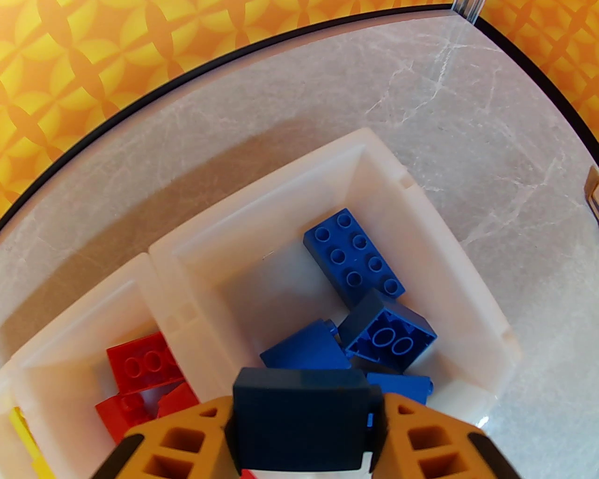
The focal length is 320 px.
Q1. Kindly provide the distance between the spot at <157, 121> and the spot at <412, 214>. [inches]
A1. 9.0 inches

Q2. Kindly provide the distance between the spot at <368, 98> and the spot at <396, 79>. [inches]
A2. 1.8 inches

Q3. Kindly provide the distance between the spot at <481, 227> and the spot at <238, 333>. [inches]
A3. 7.7 inches

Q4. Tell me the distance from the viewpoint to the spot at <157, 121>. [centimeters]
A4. 24.1 centimeters

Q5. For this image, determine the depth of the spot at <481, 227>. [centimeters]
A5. 21.5 centimeters

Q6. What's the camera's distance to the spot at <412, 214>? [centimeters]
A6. 13.6 centimeters

